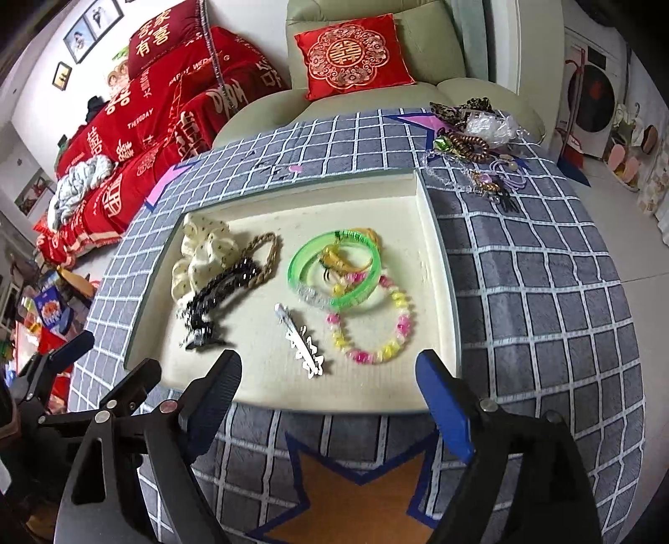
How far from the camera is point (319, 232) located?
0.818ft

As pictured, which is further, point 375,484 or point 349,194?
point 349,194

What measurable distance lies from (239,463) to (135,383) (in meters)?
0.103

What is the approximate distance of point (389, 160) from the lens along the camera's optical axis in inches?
11.43

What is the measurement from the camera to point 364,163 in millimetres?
296

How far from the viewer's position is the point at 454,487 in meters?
0.116

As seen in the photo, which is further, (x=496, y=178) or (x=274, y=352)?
(x=496, y=178)

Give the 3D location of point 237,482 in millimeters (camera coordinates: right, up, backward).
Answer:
(-70, -154, -149)

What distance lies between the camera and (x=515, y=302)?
16.7 cm

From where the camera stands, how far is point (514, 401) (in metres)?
0.133

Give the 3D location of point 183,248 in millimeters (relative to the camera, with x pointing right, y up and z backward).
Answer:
(-159, 41, -250)

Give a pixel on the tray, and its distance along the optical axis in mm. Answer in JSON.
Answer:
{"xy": [435, 260], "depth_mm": 191}

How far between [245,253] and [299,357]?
0.123m

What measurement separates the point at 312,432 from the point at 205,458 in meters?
0.101

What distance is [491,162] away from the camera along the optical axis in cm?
25.1

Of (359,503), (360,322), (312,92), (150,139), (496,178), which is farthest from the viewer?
(150,139)

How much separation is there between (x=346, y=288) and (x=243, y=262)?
10.7 centimetres

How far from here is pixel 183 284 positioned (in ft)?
0.773
